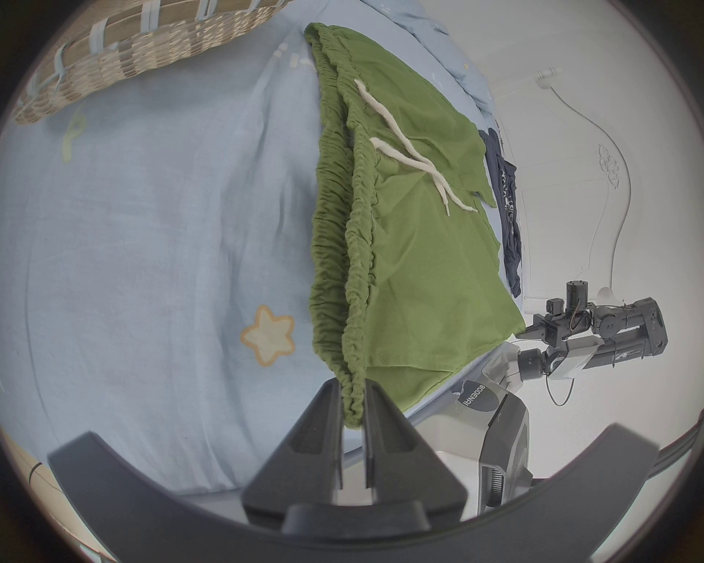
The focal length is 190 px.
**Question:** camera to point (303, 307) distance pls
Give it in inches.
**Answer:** Close to 5.1 inches.

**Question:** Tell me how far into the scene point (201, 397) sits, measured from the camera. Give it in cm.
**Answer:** Roughly 8.7 centimetres from the viewpoint.

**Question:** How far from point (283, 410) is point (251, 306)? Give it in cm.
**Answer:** Straight line: 8.0 centimetres.

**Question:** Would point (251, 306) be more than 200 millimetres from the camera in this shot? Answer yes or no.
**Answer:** no

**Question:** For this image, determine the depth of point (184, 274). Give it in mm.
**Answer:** It's about 85 millimetres away.

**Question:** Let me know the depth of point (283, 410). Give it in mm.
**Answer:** 118 millimetres from the camera.

